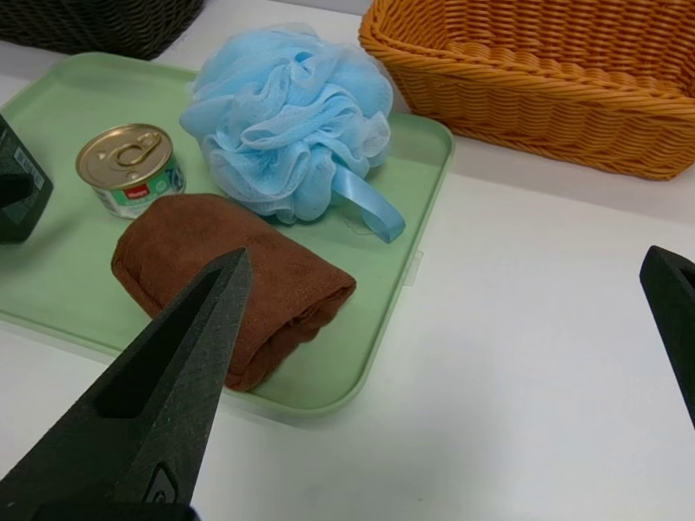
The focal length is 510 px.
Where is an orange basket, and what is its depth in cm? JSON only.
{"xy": [683, 69], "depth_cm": 44.3}
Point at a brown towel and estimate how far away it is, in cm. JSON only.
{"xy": [196, 226], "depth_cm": 29.0}
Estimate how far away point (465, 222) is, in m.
0.370
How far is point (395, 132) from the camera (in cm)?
42.0
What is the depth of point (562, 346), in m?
0.313
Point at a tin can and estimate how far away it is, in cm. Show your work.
Location: (126, 161)
Edge pixels: (93, 189), (172, 145)
Size in pixels = sqrt((172 - 93)**2 + (189 - 145)**2) = 90 px
Physical size ~ 5.9 cm
Depth = focal length * physical size / size in pixels = 510 * 5.9 / 90 = 33.4 cm
